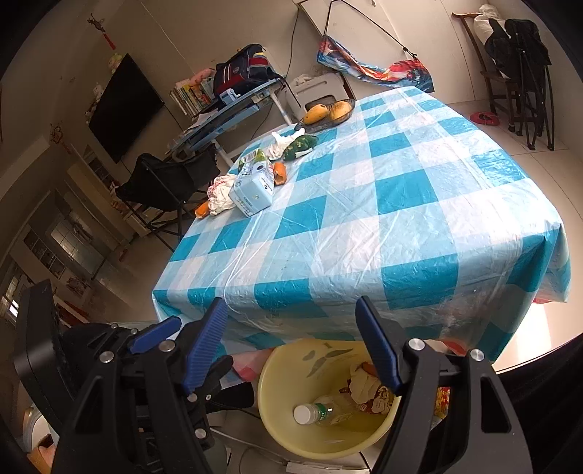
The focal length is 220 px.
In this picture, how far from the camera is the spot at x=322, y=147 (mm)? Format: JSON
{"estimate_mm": 344}
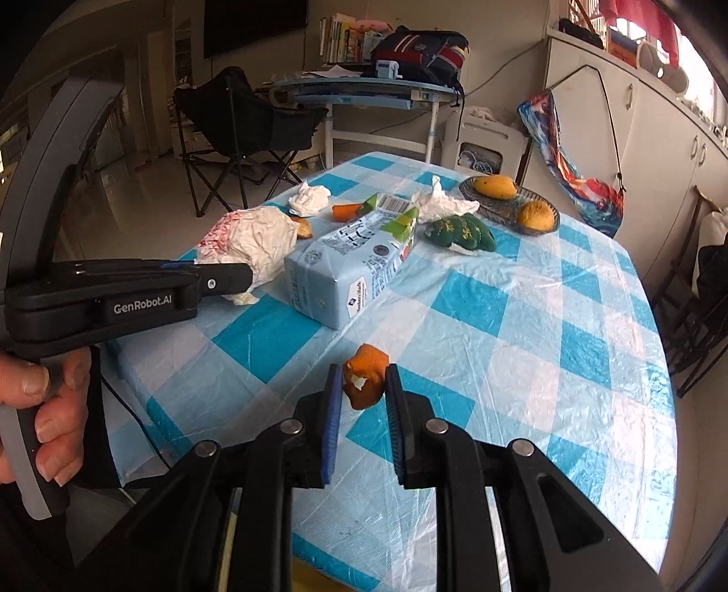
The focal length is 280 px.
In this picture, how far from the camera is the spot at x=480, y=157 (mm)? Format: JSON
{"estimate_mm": 1031}
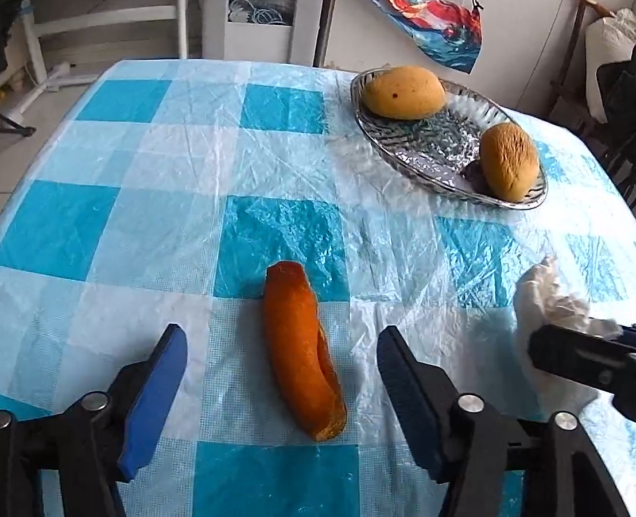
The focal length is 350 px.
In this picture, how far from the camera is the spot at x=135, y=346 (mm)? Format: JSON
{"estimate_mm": 111}
